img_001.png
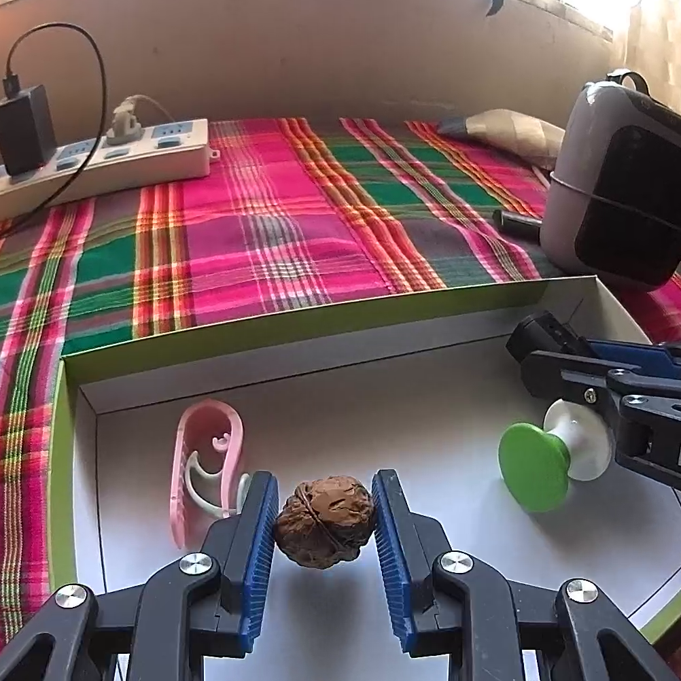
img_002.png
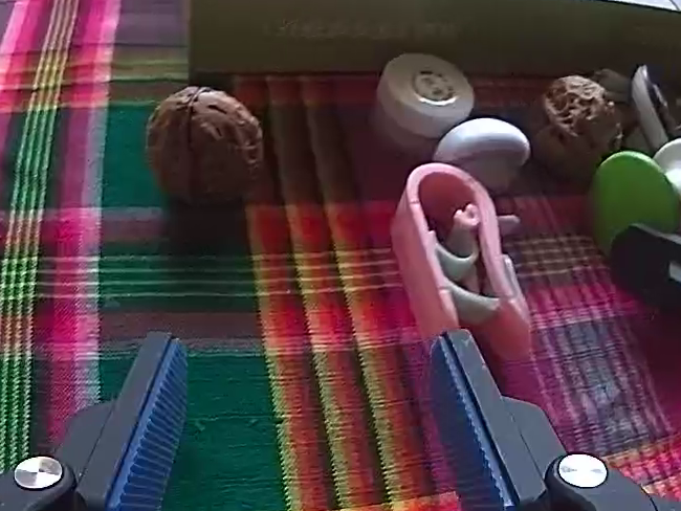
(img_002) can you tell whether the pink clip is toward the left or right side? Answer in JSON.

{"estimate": "right"}

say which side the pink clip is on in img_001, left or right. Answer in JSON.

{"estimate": "left"}

